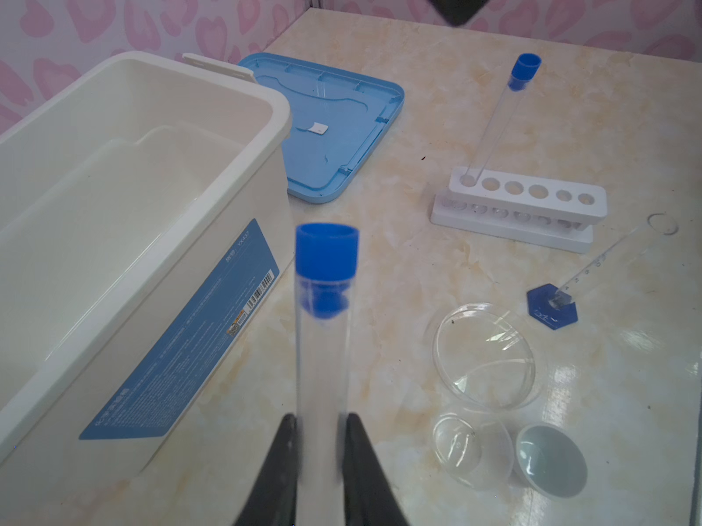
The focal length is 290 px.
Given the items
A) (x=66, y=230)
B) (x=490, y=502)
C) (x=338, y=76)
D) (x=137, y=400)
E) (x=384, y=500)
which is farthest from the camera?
(x=338, y=76)

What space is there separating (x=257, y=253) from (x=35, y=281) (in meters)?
0.242

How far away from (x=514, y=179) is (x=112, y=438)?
41.4 cm

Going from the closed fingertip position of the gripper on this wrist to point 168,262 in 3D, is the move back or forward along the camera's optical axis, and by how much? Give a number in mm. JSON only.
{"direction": "forward", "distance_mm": 66}

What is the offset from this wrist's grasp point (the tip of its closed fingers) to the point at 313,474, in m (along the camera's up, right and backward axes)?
(-0.006, 0.000, 0.010)

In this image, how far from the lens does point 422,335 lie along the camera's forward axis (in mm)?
305

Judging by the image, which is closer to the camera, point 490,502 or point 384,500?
point 384,500

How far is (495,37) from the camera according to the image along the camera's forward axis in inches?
21.29

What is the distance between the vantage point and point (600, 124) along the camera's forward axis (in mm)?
425

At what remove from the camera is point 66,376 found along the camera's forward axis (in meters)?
0.130

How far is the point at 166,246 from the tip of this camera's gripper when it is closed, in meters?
0.131

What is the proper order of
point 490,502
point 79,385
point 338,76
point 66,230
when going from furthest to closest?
1. point 338,76
2. point 66,230
3. point 490,502
4. point 79,385

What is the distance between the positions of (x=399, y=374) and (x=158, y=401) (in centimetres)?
21.0

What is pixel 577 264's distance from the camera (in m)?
0.335

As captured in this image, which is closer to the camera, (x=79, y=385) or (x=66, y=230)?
(x=79, y=385)

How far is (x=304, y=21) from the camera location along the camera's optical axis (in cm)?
62.8

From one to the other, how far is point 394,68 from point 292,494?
58.7 centimetres

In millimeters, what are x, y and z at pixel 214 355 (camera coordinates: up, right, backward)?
(-83, -133, -271)

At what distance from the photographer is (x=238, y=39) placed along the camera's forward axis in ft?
1.856

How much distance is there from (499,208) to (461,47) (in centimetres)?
36.4

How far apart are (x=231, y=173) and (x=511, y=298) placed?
0.947ft

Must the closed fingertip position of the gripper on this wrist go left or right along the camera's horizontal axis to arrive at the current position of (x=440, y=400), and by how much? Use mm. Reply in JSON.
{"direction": "right", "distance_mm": 90}

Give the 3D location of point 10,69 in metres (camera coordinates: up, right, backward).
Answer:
(0.222, -0.414, -0.312)

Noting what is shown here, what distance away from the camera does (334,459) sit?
0.084 metres

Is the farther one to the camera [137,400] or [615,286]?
[615,286]

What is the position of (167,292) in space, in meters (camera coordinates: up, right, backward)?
(-0.018, -0.120, -0.180)

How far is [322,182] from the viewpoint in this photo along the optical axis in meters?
0.400
